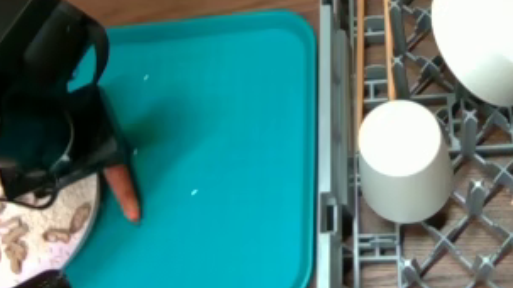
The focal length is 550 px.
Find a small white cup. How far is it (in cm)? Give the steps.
Position in the image: (405, 170)
Edges: (359, 161), (449, 161)
Span in the image = 449 − 359 = 90 px
Real span ≈ 6.3 cm
Depth = focal length × real span / span in the image = 550 × 6.3 / 90 = 38.5 cm
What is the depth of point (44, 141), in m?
0.39
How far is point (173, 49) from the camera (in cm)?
59.6
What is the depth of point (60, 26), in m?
0.36
